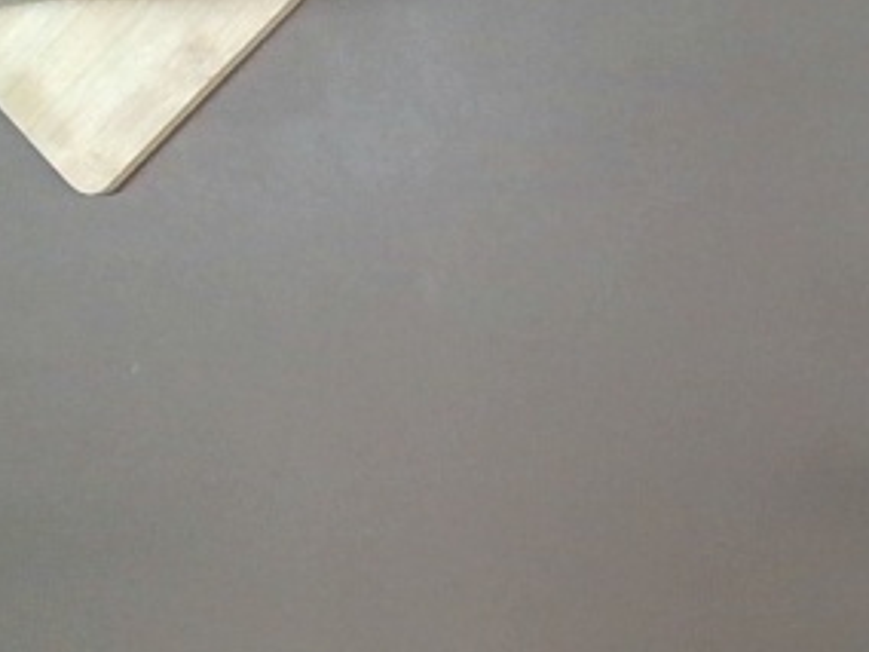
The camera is five hundred eighty-eight millimetres above the tabletop.
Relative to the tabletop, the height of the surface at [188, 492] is zero millimetres.
